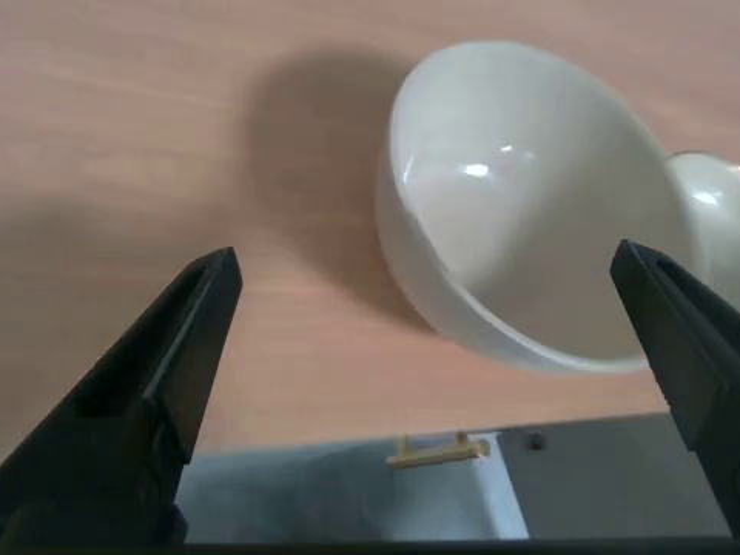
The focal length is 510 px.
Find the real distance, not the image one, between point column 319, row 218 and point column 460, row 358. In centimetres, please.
About 8.7 centimetres, straight-line.
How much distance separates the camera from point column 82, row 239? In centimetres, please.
18.2 centimetres from the camera.
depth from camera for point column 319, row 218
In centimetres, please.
Approximately 22.3 centimetres.
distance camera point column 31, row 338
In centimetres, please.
Roughly 16.3 centimetres from the viewpoint.
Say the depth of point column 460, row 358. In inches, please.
8.6 inches from the camera.
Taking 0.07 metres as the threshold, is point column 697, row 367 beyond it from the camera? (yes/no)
yes
